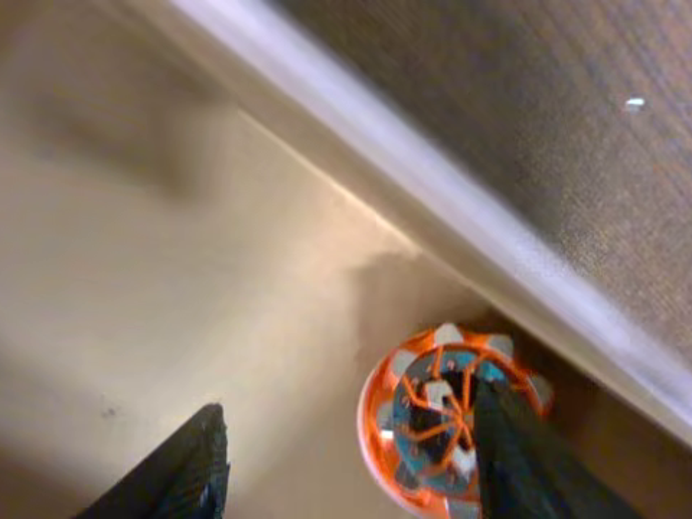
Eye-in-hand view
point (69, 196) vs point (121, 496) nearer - Point (121, 496)
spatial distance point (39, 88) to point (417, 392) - 0.128 m
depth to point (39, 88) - 0.118 m
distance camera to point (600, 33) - 0.139 m
